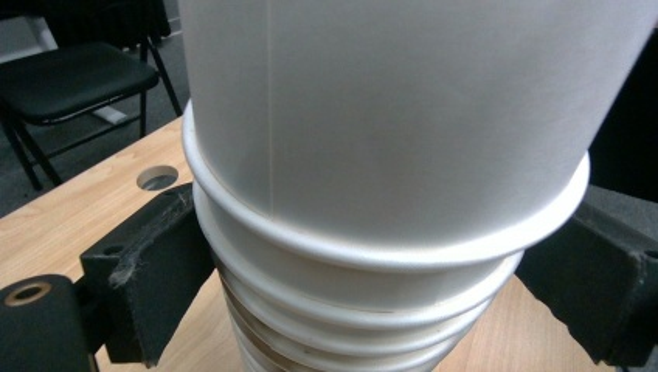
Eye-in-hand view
camera depth of the spot at x=47, y=123: 34.3 inches.
the spot at x=36, y=154 depth (from camera): 37.5 inches.
nearer the camera, the spot at x=252, y=299 or the spot at x=155, y=120: The spot at x=252, y=299.
depth to the spot at x=236, y=298: 2.9 inches.
lens-to-spot at x=233, y=217 distance: 2.2 inches.
